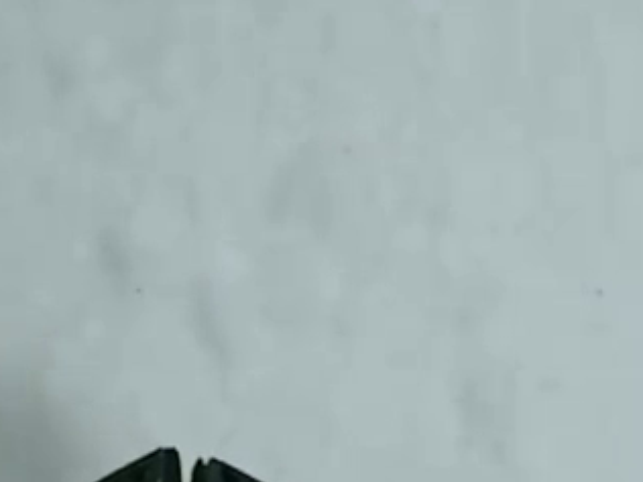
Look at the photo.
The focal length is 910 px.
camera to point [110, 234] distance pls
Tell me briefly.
About 6.5 inches from the camera.
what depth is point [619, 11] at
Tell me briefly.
Roughly 9.2 inches from the viewpoint.
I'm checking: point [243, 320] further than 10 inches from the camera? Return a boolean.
false
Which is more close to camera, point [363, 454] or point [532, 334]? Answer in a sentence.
I'd say point [363, 454].
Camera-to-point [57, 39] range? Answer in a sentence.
I'd estimate 6.8 inches.
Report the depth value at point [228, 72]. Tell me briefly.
About 7.3 inches.
